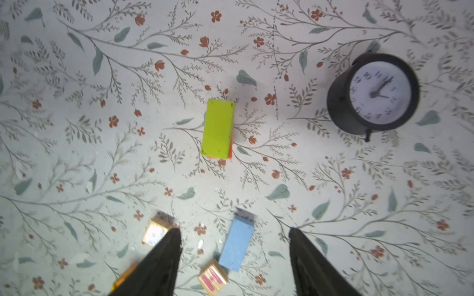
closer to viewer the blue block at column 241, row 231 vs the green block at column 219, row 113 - the green block
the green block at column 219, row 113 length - 59 mm
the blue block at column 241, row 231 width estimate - 29 mm
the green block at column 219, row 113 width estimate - 30 mm
